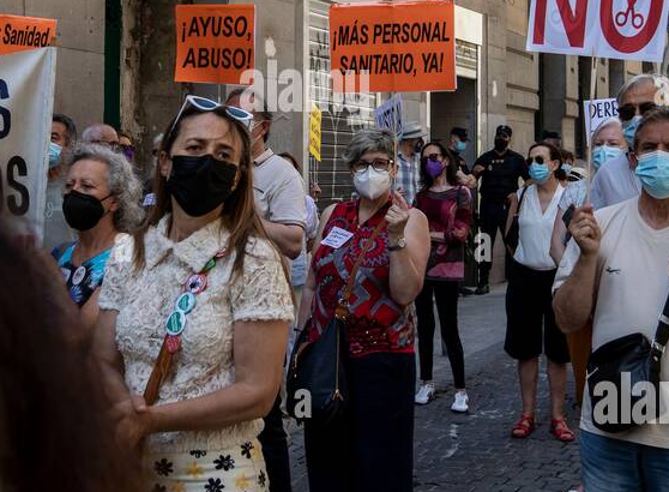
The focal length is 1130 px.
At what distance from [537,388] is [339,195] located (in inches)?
204

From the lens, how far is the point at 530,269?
26.9 feet

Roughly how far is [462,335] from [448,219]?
394 cm

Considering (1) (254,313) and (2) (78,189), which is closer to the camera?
(1) (254,313)

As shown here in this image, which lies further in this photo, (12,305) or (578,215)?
(578,215)

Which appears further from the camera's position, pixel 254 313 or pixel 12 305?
pixel 254 313

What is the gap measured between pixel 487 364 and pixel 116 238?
7.15 metres

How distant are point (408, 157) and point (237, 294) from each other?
7813 mm

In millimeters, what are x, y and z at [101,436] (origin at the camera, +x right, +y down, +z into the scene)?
(-264, 213, 1295)

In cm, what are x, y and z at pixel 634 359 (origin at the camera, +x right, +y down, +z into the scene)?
(103, 38, 397)

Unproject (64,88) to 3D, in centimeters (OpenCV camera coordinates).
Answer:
(-222, -129, 915)

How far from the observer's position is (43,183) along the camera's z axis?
4.45 metres

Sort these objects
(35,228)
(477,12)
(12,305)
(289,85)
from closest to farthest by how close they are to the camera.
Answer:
1. (12,305)
2. (35,228)
3. (289,85)
4. (477,12)

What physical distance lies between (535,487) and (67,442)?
19.0 feet

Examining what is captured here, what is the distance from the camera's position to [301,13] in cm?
1291

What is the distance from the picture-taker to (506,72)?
19276 millimetres

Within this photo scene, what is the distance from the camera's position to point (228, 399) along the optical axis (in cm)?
313

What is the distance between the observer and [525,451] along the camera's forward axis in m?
7.55

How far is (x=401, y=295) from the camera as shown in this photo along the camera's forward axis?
5209 mm

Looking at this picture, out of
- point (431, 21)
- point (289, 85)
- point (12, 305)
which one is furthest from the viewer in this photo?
point (289, 85)

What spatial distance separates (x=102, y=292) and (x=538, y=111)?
63.6 ft

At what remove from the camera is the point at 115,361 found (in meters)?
3.42

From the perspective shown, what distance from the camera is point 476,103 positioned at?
1819cm
